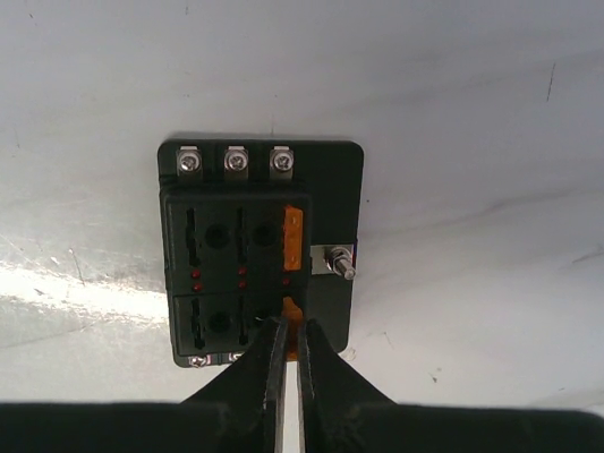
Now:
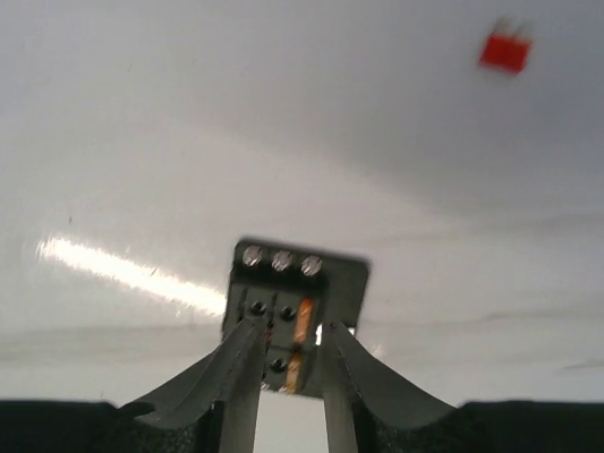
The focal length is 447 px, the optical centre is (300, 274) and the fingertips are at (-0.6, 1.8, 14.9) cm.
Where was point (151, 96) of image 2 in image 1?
out of view
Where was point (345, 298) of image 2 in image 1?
[336, 202]
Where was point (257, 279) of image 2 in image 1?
[205, 193]
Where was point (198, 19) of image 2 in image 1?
out of view
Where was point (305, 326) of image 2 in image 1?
[291, 253]
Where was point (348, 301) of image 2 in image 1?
[341, 207]
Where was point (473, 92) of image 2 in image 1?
out of view
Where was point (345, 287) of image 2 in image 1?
[333, 186]
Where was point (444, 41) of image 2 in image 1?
out of view
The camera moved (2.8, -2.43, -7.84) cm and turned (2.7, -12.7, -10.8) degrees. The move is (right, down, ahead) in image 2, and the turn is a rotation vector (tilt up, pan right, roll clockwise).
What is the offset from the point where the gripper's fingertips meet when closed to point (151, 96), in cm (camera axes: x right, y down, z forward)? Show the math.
Same point in image 1: out of view, so can't triangulate
Depth ≈ 20.9 cm
Right of the camera = (x - centre x) × depth / focal length = (151 - 300) × 20.9 / 447 = -7.0 cm
Down from the camera = (y - centre y) × depth / focal length = (96 - 274) × 20.9 / 447 = -8.3 cm
Offset = (right, down, depth) - fingertips = (-7.0, -8.3, 20.9) - (-0.6, 1.8, 14.9) = (-6.4, -10.1, 6.0) cm
Is that point where the fingertips would close? no
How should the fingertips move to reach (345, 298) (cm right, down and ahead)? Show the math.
Same point in image 1: (336, 202)
Lens distortion: small
Without the rotation = (336, 202) rotated by (-2.7, 12.7, 10.8) degrees = (450, 238)
Shift in x = 450 - 345 = 105 px
Pixels from centre = 450 - 300 = 150 px
Depth = (focal length × move right - pixels from centre × move ahead) / shift = (447 × 2.8 - 150 × (-7.84)) / 105 = (1251.6 - (-1176)) / 105 = 2427.6 / 105 = 23.1 cm
Right of the camera = (x - centre x) × depth / focal length = (345 - 300) × 23.1 / 447 = 2.3 cm
Down from the camera = (y - centre y) × depth / focal length = (298 - 274) × 23.1 / 447 = 1.2 cm
Offset = (right, down, depth) - fingertips = (2.3, 1.2, 23.1) - (-0.6, 1.8, 14.9) = (2.9, -0.6, 8.2) cm
Is that point where the fingertips would close? no
